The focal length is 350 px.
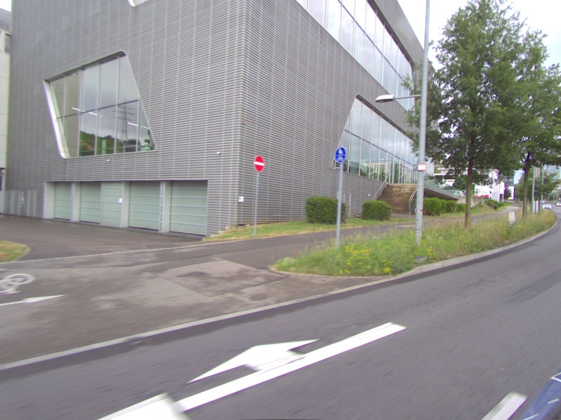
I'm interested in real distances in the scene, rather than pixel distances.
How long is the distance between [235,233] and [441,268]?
8.86 meters

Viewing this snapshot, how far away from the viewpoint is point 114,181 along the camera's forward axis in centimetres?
2337

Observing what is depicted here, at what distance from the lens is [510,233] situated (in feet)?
48.3

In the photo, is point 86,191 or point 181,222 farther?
point 86,191

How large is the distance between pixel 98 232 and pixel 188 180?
5.34 metres

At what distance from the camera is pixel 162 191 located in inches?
813

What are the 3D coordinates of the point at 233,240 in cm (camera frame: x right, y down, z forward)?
(-154, 96, 1141)

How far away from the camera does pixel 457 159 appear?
16.5 m

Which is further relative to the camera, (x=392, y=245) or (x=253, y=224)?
(x=253, y=224)

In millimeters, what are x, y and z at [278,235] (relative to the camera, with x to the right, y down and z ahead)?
(-70, 922, 13156)

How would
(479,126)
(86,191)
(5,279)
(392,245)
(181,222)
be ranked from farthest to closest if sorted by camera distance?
1. (86,191)
2. (181,222)
3. (479,126)
4. (392,245)
5. (5,279)

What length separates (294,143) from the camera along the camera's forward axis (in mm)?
21058

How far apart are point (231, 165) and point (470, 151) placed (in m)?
10.5

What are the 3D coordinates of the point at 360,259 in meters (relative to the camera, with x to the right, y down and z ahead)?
(1.89, 1.12, 8.25)

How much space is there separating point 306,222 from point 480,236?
8782mm

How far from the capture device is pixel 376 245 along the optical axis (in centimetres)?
940

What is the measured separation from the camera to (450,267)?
8807 millimetres

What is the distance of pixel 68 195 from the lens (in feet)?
91.9

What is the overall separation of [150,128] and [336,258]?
16733mm

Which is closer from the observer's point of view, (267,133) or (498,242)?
(498,242)

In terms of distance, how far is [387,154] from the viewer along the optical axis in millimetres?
36513

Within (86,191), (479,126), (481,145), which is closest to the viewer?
(479,126)

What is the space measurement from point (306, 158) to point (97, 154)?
14468mm
